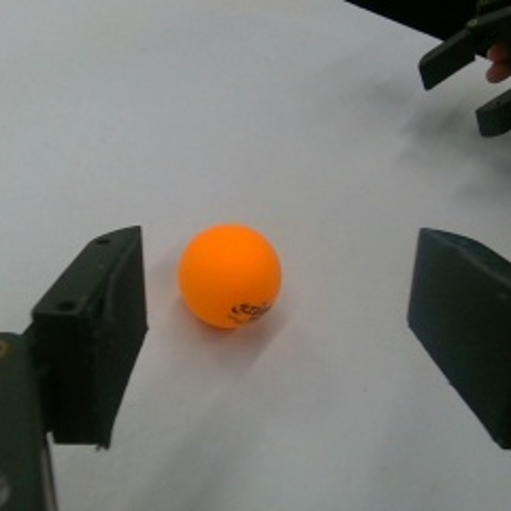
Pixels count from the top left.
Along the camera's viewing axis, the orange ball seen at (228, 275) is 17 cm out.
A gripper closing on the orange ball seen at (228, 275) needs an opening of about 4 cm.
